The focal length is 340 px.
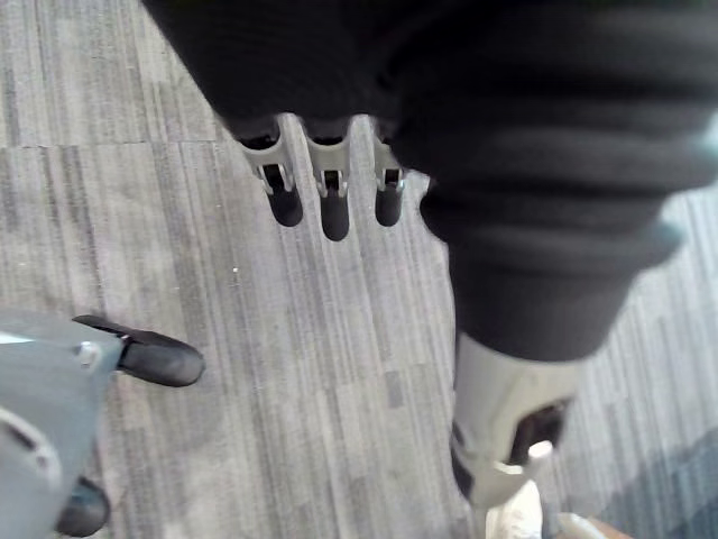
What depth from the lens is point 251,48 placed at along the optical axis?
70mm

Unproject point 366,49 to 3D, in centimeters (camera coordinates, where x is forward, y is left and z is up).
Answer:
(6.2, 0.1, 4.2)

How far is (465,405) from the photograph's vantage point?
8.2cm

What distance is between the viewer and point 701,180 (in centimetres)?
5.0

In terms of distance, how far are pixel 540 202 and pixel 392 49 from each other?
36 mm

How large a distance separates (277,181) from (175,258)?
0.47 meters

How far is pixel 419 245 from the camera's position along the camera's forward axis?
2.268ft

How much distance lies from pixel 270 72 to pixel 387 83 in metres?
0.03

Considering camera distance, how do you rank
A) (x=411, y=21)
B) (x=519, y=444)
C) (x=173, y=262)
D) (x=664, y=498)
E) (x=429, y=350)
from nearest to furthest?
(x=411, y=21) < (x=519, y=444) < (x=173, y=262) < (x=429, y=350) < (x=664, y=498)

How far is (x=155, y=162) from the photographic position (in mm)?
531

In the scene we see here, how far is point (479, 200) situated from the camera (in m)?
0.06

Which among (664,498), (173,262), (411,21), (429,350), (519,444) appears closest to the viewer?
(411,21)

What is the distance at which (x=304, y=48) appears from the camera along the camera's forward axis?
66 millimetres

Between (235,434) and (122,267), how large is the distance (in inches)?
12.03

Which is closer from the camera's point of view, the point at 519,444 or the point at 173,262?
the point at 519,444

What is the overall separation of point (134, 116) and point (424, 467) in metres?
0.79

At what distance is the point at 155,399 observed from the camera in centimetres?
50.2

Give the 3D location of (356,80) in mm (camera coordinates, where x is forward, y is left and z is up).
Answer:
(69, 3, 41)

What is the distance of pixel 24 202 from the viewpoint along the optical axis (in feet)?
1.51

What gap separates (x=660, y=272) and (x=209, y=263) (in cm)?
121.3

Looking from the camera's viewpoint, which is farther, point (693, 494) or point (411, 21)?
point (693, 494)

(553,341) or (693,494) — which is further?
(693,494)

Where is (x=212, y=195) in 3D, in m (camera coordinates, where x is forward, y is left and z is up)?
(0.560, 0.260, 0.139)
